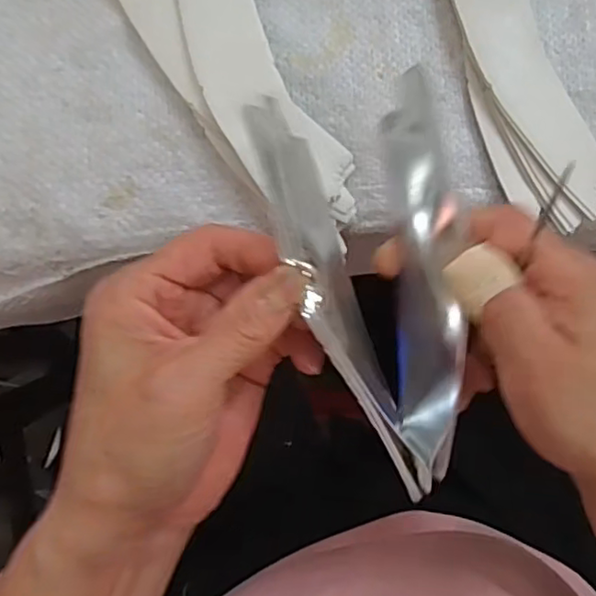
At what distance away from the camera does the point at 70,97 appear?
307mm

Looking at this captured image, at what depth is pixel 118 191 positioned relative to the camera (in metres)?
0.305

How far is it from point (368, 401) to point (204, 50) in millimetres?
176

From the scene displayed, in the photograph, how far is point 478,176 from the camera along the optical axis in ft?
0.954

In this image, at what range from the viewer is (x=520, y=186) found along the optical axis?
0.930 feet

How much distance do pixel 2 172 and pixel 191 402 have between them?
166 millimetres

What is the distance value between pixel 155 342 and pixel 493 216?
0.407 ft

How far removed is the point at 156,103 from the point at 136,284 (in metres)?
0.115

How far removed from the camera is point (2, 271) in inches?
12.35

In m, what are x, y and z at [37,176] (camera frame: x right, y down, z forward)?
(-0.111, -0.055, 0.307)

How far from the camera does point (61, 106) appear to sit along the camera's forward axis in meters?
0.307

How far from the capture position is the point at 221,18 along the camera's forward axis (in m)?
0.287

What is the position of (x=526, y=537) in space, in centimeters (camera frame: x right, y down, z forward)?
(16.3, 17.0, 41.3)

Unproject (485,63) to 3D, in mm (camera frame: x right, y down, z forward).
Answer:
(91, -113, 279)

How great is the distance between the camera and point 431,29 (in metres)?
0.296

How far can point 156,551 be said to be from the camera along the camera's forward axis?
0.792 feet
